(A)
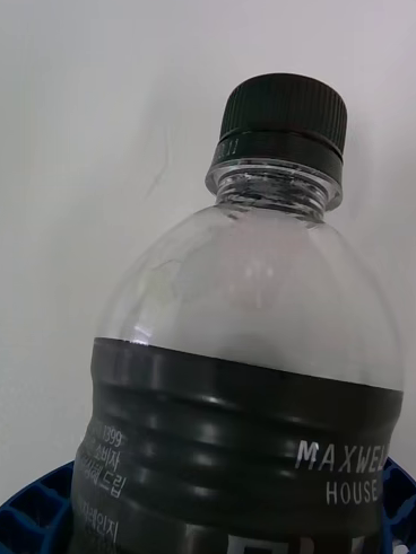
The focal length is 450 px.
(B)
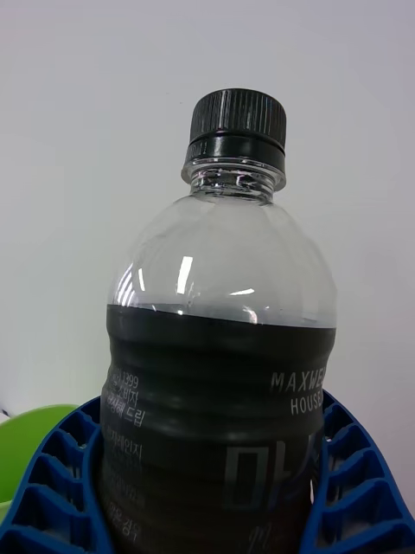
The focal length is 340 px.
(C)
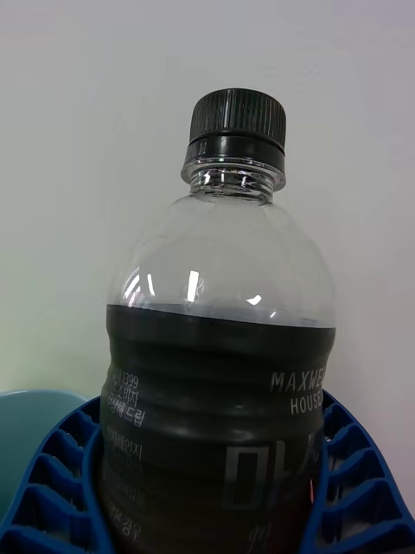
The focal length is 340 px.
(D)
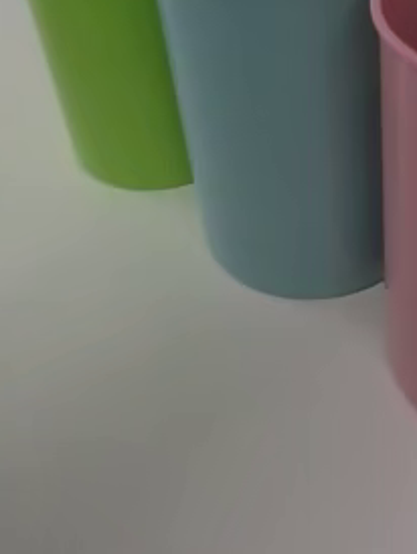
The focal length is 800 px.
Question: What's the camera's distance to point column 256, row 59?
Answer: 38.8 centimeters.

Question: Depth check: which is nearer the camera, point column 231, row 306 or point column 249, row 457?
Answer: Point column 249, row 457.

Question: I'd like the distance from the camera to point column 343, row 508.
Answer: 41.1 centimeters.

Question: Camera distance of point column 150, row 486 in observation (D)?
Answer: 43.3 centimeters.

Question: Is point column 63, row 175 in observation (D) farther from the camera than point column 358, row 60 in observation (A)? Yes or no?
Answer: Yes.

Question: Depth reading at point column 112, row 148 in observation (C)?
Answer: 30.3 centimeters.

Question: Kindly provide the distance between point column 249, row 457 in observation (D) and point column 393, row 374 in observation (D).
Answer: 9.4 centimeters.

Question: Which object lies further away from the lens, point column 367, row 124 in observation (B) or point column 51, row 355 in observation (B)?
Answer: Point column 51, row 355 in observation (B).

